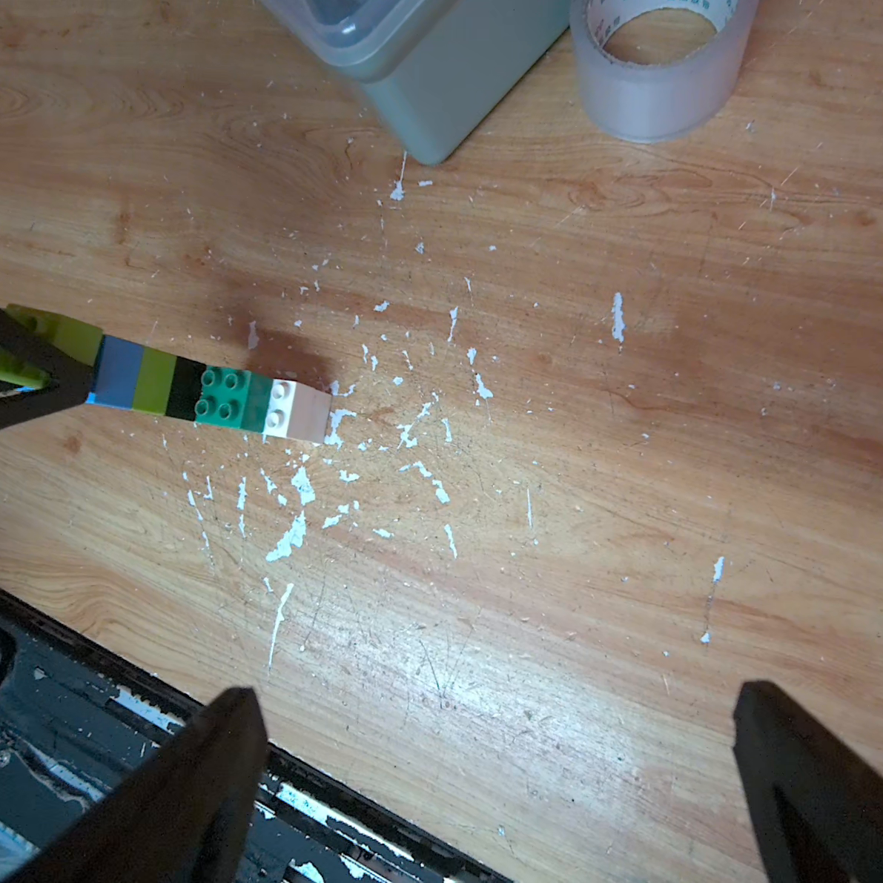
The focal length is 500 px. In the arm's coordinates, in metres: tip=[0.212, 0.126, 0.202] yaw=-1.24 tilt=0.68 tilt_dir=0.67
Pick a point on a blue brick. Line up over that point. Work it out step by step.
Blue brick: at (120, 356)
Where the gripper would land: (588, 586)
Offset right in the picture ≈ -0.215 m
Offset up in the picture ≈ 0.104 m
Picture right, in the arm's axes = (cos(yaw), sin(yaw)) = (cos(-1.24), sin(-1.24)) = (0.325, -0.946)
Picture up, in the arm's axes = (-sin(yaw), cos(yaw)) = (0.946, 0.325)
Move = offset right × picture right + offset up × picture up = -0.215 × (0.325, -0.946) + 0.104 × (0.946, 0.325) = (0.029, 0.237) m
Goal = tip + move = (0.212, 0.126) + (0.029, 0.237) = (0.241, 0.363) m
Length of the move = √(0.029² + 0.237²) = 0.239 m
Lined up before the move (within 0.02 m)? 0.239 ≥ 0.02, so no
